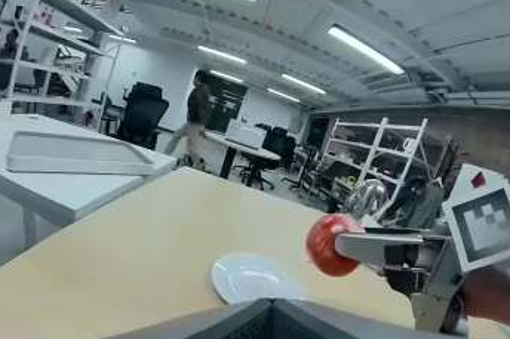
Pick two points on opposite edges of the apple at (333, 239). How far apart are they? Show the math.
True size ≈ 7.9 cm
Edges: (329, 276), (337, 212)
Size in pixels = √((337 − 329)² + (276 − 212)²) = 64 px
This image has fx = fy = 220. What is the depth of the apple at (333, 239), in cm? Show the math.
Distance from the camera = focal length × true size ÷ size in pixels = 220 × 7.9 ÷ 64 = 27.2 cm
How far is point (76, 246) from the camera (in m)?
0.259
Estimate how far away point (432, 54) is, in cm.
228.2
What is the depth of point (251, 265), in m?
0.369
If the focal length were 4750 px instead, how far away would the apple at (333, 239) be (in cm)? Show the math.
Distance from the camera = focal length × true size ÷ size in pixels = 4750 × 7.9 ÷ 64 = 586.3 cm
